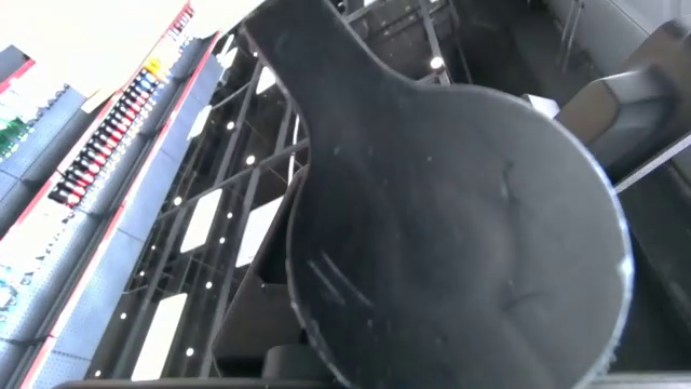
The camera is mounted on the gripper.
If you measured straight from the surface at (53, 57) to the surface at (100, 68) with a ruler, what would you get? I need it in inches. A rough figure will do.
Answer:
Approximately 4in.
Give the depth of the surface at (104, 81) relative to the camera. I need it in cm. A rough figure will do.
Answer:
Approximately 83cm.
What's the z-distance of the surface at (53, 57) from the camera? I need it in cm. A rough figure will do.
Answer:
Approximately 78cm.
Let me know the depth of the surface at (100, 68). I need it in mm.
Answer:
Approximately 804mm.
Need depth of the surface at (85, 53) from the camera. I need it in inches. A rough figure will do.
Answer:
Approximately 30in.
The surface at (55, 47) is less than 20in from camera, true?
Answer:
No.
